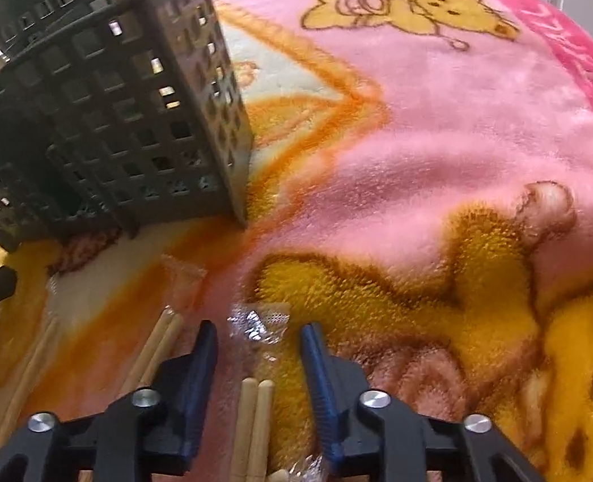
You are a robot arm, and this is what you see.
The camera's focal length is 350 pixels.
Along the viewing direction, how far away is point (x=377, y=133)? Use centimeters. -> 16.9
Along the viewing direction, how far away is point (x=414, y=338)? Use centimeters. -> 11.2
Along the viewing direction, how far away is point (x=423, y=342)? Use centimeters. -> 11.1
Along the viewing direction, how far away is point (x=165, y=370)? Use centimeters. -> 8.9
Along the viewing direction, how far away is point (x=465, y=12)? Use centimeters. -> 25.6
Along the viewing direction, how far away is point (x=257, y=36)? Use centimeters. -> 26.3
